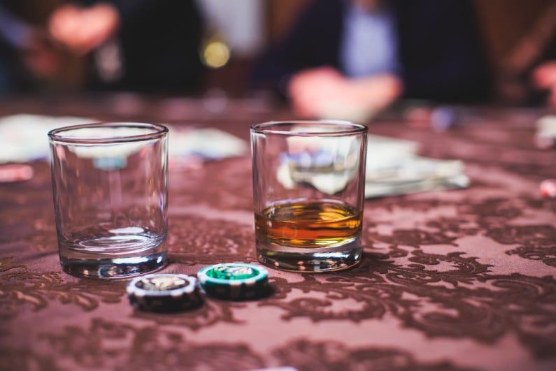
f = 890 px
Check the length of the glass rim seen at (108, 140). 7.2 cm
What is the real-world size of the poker chip seen at (164, 293) at its longest? 3.9 cm
the glass with whiskey seen at (308, 194) how wide 6.8 cm
To grasp the empty glass seen at (110, 198), what opening width is needed? 6.9 cm
Which has more distance from the camera: the poker chip seen at (164, 293) or the glass with whiskey seen at (308, 194)? The glass with whiskey
